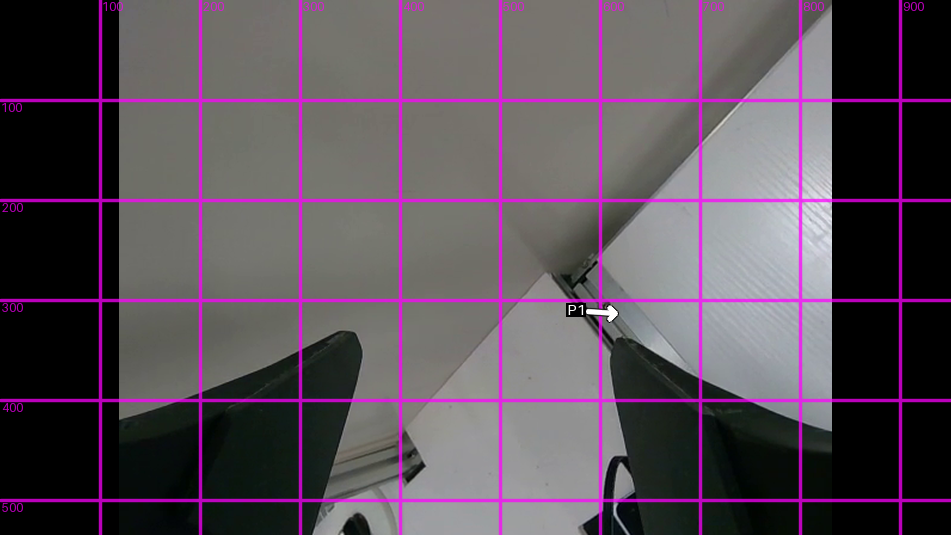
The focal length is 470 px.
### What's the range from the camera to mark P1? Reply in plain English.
Maybe 40.9 cm.

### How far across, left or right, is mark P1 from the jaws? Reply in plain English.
10.4 cm to the right or so.

